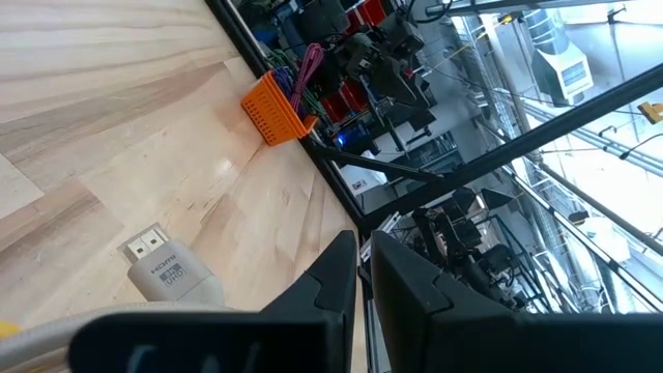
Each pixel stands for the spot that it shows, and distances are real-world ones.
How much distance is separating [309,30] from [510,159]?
3.550 m

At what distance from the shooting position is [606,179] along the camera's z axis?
11.059ft

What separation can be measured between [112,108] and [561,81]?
397.5cm

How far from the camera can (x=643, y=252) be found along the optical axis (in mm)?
3280

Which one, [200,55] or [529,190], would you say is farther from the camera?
[529,190]

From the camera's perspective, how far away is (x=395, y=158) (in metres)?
4.067

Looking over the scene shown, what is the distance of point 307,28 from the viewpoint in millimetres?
3756

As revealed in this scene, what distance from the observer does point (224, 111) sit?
1.568 feet

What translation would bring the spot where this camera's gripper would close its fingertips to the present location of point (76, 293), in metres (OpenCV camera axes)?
(-0.158, 0.040, 0.080)

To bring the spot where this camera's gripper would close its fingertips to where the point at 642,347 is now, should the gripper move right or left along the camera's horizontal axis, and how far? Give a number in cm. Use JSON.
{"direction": "right", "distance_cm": 2.3}

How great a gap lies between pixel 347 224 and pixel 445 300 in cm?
71.3

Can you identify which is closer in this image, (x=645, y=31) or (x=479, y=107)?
(x=645, y=31)

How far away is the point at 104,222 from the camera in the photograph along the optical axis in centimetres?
22.7

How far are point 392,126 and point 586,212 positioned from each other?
7.748ft

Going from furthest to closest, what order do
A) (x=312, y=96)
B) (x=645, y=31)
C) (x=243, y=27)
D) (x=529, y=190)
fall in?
(x=529, y=190)
(x=645, y=31)
(x=243, y=27)
(x=312, y=96)

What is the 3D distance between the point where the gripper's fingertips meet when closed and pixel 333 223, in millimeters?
573

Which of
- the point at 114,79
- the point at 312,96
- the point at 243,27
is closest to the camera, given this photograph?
the point at 114,79

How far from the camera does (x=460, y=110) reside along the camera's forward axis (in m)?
3.994

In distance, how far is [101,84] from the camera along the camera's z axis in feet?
0.934

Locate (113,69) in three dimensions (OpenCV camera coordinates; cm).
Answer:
(-20.4, -11.1, 30.7)

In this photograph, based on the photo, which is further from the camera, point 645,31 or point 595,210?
point 595,210

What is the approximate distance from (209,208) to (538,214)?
4.484 m

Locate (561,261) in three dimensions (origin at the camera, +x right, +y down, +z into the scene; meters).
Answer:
(2.686, 0.849, 3.919)

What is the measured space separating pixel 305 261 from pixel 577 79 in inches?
151.93

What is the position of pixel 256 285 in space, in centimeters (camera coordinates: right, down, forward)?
(-8.1, 10.0, 34.9)

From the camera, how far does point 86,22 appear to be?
0.304 metres

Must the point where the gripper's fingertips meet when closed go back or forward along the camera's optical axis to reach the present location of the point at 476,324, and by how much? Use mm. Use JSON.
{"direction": "back", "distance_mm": 65}
